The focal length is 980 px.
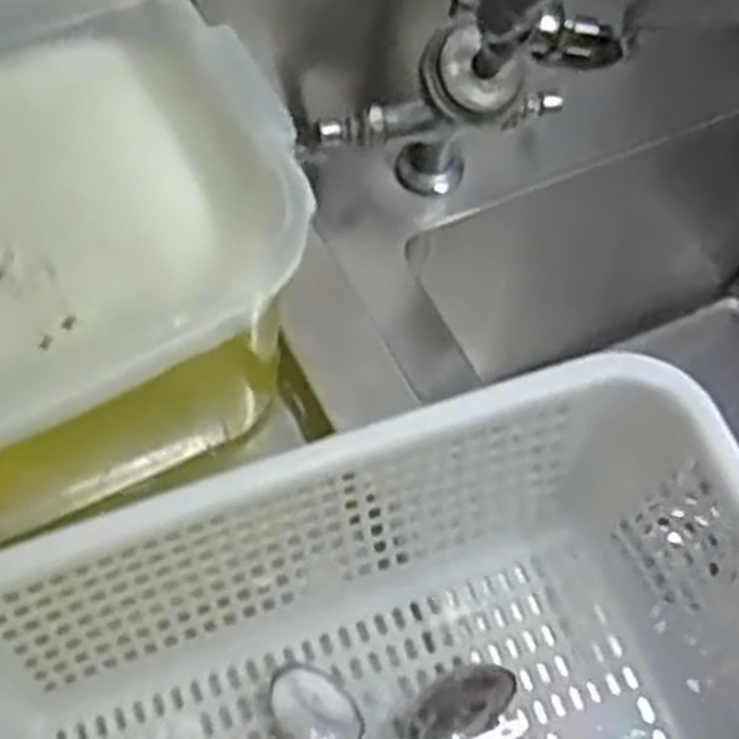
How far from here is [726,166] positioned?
3.062 ft

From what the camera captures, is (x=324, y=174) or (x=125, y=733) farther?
(x=324, y=174)

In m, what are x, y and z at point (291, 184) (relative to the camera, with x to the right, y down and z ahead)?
(-0.040, -0.092, 0.509)

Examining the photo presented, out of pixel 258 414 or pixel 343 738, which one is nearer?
pixel 343 738

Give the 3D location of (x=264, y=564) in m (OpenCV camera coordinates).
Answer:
(-0.058, 0.108, 0.533)

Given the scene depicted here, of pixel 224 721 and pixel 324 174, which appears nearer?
pixel 224 721

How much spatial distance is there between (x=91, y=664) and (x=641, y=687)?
30.9cm

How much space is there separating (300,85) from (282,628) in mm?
429

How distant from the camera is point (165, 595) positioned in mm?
517

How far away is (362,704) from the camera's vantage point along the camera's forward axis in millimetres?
545

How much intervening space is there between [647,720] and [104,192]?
43.0 centimetres

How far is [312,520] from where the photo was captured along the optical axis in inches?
20.67

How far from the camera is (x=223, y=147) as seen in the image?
546 millimetres

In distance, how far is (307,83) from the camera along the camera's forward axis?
0.776 m

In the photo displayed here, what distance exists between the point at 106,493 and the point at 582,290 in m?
0.612

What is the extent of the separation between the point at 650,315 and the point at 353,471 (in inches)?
28.22

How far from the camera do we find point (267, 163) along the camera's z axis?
53.0 cm

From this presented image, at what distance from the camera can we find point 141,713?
52.8 centimetres

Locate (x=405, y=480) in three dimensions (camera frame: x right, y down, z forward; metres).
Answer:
(0.020, 0.060, 0.529)

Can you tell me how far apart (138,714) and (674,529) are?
1.024ft

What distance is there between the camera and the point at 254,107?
0.537 m

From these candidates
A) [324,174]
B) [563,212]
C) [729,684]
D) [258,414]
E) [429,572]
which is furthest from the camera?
[563,212]

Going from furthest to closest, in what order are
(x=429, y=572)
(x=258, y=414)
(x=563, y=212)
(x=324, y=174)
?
(x=563, y=212)
(x=324, y=174)
(x=258, y=414)
(x=429, y=572)
